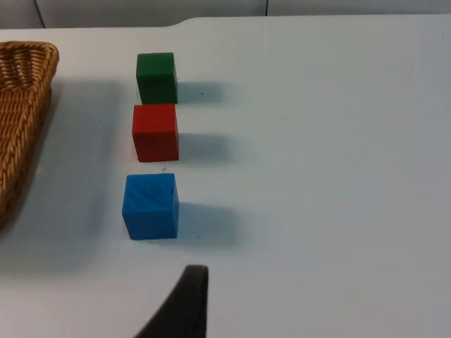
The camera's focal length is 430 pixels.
Operator: From this photo, how wide is the red cube at pixel 153,130 in cm?
Robot: 5.1
Operator: Along the viewing direction, how far away is the blue cube at pixel 151,198 in cm?
Robot: 42.3
